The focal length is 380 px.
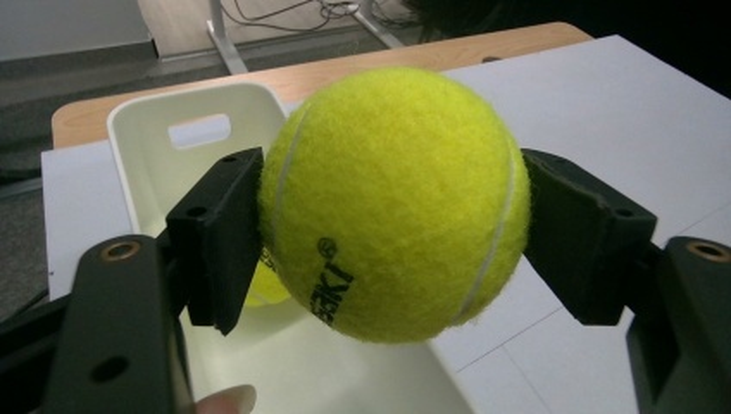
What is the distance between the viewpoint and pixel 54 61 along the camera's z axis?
1442mm

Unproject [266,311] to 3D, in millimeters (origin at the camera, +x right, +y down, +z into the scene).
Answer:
(-66, 69, 248)

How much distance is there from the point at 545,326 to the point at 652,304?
8.62 inches

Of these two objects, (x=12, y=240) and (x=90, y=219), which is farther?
(x=12, y=240)

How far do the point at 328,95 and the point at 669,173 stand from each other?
474mm

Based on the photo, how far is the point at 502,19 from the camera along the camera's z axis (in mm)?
1568

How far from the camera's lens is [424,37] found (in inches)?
80.93

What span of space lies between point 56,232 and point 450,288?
1.036 ft

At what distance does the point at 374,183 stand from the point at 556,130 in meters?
0.43

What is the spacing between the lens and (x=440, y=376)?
0.492 ft

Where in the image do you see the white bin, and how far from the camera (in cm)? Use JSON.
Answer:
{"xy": [162, 147], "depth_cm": 25.8}

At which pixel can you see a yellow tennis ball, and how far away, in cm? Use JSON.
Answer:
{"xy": [397, 202], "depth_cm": 6.1}

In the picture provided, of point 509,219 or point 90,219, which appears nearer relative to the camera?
point 509,219

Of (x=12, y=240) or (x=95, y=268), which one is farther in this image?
(x=12, y=240)

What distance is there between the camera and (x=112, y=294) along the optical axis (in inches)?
2.40

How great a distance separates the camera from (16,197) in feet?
3.45

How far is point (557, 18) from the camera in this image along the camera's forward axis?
1.36m

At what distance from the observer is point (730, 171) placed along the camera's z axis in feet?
1.38

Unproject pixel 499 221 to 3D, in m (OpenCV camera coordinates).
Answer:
(0.024, 0.003, 0.067)
